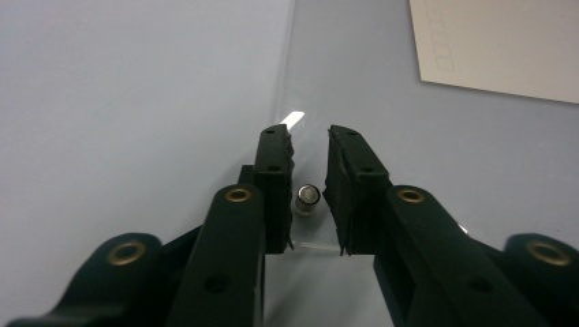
The picture puts the small metal stud located at (307,199) at a depth of 10 centimetres.
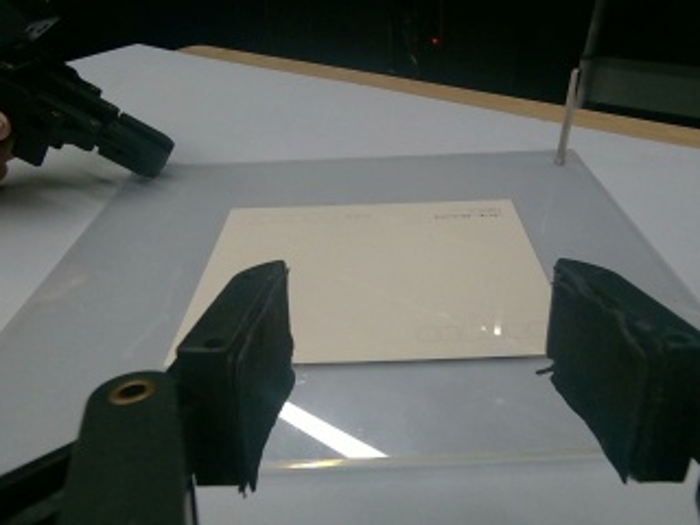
The picture puts the paper located at (386,252) at a depth of 27 centimetres.
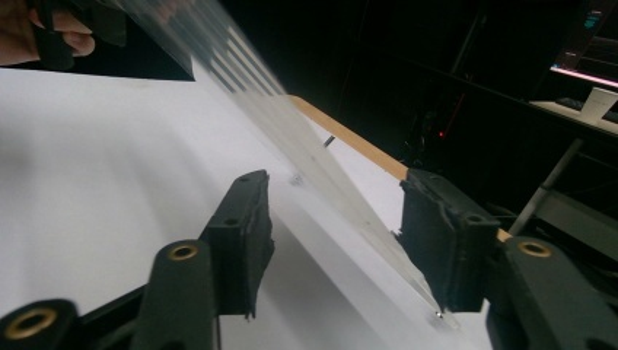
The picture puts the surface at (512,232) at a depth of 155 centimetres.
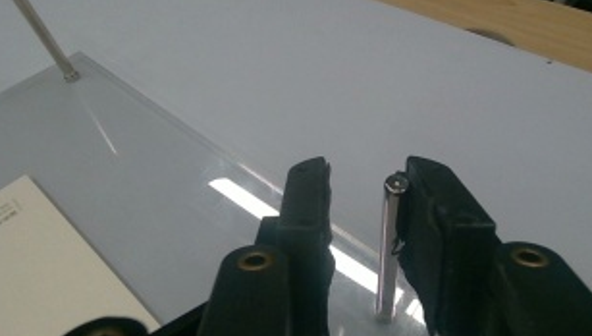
The picture puts the surface at (307,130) at a depth of 21 centimetres.
